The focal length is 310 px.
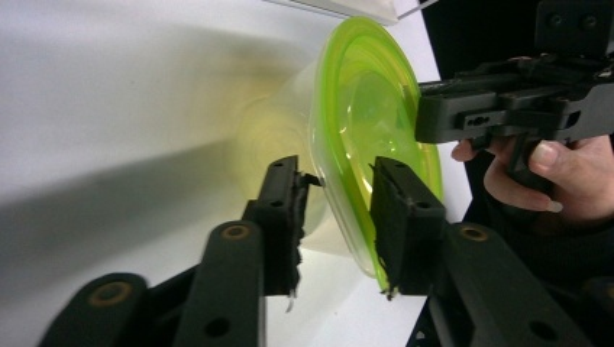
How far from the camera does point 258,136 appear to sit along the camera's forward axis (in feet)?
0.489

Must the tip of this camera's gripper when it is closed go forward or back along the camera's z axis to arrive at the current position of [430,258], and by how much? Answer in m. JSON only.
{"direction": "back", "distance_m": 0.037}

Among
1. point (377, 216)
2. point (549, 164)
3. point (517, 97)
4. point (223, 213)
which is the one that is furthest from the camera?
point (549, 164)

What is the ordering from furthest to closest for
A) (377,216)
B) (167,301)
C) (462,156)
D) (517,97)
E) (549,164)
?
(462,156)
(549,164)
(517,97)
(377,216)
(167,301)

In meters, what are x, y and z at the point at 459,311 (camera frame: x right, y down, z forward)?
(0.033, 0.029, 0.066)

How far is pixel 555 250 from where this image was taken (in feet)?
0.710

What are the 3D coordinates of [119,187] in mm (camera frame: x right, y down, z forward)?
(-60, 5, 100)

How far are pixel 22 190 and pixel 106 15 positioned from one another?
0.065 meters

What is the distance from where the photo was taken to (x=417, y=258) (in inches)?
3.00

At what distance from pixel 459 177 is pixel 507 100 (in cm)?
31.4

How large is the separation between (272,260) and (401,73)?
12.7 centimetres

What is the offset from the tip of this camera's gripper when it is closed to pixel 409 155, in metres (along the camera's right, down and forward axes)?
(0.045, -0.016, 0.057)

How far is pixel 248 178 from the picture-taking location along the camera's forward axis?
5.60 inches

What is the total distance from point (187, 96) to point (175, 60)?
0.015 m

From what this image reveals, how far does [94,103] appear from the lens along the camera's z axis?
0.326 feet

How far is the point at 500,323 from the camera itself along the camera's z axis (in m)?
0.047

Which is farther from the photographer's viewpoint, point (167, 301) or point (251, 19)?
point (251, 19)

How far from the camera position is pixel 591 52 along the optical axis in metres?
0.170

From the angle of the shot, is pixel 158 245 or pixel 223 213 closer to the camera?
pixel 158 245

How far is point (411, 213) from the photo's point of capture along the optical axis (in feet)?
0.241

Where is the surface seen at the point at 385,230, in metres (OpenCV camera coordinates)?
(0.023, 0.016, 0.088)

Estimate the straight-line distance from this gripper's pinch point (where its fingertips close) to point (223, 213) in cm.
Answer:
4.9

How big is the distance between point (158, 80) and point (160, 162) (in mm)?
32

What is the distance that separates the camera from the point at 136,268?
9.9cm

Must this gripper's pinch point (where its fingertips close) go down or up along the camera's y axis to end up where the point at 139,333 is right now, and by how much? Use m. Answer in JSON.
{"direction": "down", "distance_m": 0.020}

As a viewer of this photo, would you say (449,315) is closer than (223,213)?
Yes
